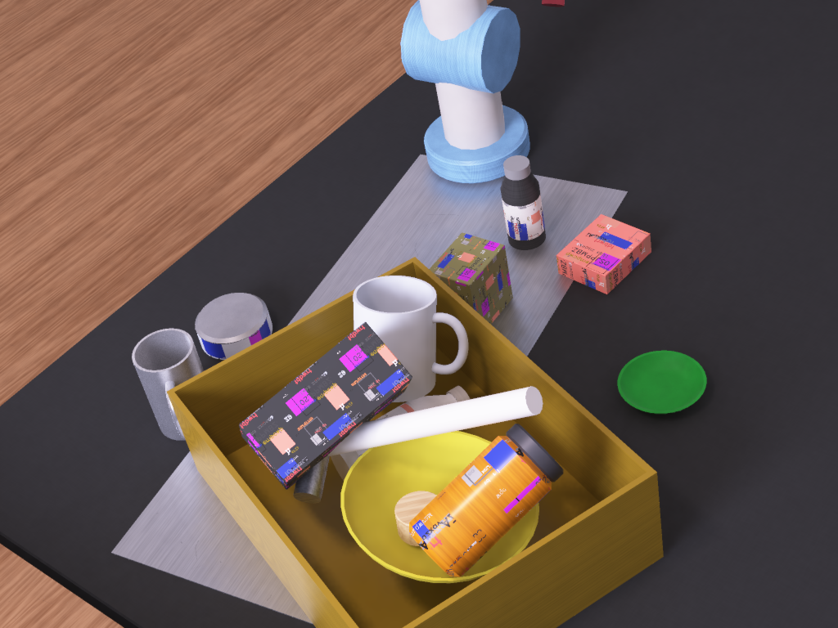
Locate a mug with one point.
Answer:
(159, 381)

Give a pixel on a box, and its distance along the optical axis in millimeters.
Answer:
(604, 253), 1646 millimeters

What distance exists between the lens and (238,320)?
65.19 inches

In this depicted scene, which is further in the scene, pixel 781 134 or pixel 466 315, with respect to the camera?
pixel 781 134

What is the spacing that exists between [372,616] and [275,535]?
0.427 feet

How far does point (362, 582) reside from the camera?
1391 millimetres

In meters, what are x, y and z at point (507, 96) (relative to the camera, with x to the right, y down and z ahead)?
(0.120, -0.294, 1.962)

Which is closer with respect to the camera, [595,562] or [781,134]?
[595,562]

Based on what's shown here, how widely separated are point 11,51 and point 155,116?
2.038ft

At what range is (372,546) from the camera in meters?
1.316

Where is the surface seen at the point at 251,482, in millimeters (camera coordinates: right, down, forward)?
(-174, 175, 1510)

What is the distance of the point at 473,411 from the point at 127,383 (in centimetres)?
53.9

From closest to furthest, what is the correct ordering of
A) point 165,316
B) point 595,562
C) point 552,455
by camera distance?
point 595,562, point 552,455, point 165,316

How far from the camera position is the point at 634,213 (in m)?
1.737

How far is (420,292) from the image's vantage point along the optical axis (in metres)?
1.500

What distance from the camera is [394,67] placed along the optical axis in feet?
11.779

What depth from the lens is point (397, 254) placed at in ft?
5.741

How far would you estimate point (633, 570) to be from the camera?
4.408 ft

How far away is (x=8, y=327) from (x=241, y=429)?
1901 mm
